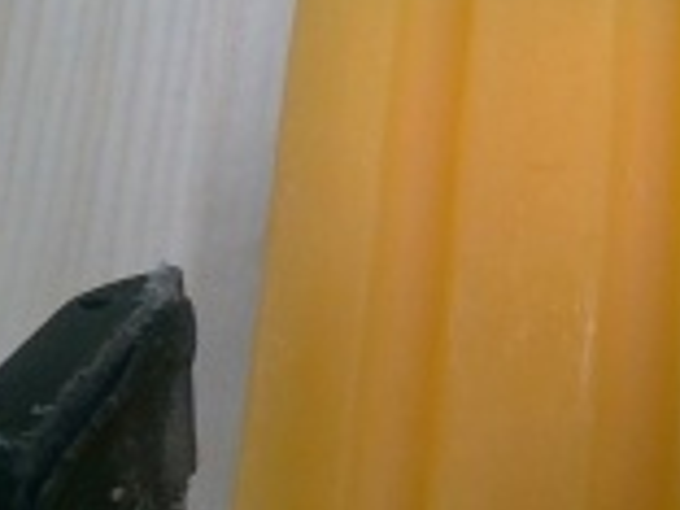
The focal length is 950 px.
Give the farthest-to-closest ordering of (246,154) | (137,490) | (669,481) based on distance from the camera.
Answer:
(246,154)
(669,481)
(137,490)

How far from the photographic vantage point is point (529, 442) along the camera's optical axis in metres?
0.12

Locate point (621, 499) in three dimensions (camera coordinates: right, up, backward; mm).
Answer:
(35, -30, -114)

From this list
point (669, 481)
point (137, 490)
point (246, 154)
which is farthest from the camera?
point (246, 154)

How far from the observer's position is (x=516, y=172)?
125 millimetres

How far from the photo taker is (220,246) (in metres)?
0.22

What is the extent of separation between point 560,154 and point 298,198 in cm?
3.5

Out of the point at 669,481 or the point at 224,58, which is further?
the point at 224,58

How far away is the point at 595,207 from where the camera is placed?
12.2 centimetres

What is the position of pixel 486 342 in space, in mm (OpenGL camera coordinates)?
(19, -11, -121)

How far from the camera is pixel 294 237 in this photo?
0.13 meters

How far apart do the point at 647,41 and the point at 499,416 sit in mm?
55

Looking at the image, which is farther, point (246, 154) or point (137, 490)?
point (246, 154)

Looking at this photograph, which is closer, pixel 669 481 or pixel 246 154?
pixel 669 481

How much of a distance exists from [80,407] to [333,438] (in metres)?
0.05

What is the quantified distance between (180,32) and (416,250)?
0.13 m

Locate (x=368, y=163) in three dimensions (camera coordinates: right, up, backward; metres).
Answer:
(0.004, 0.012, -0.128)

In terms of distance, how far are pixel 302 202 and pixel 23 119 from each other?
13.3cm

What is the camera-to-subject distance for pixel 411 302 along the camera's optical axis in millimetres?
124

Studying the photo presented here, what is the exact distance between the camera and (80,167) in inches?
9.16

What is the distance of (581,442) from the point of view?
4.58 inches

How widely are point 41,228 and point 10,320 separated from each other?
2.2cm

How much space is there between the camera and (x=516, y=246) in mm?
122
